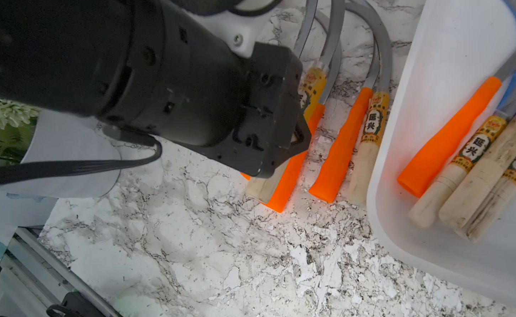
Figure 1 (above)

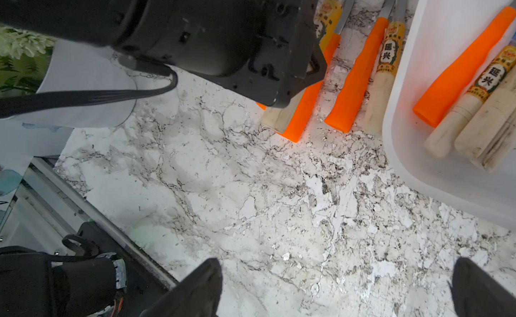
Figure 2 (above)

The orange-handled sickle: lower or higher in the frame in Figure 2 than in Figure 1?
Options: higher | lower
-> higher
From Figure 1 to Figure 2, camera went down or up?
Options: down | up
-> down
